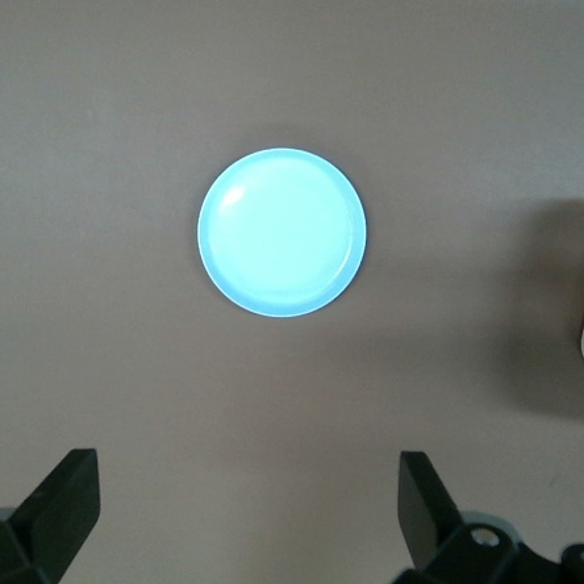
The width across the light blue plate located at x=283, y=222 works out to 18.7 centimetres.
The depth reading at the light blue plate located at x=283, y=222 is 57.6 centimetres.
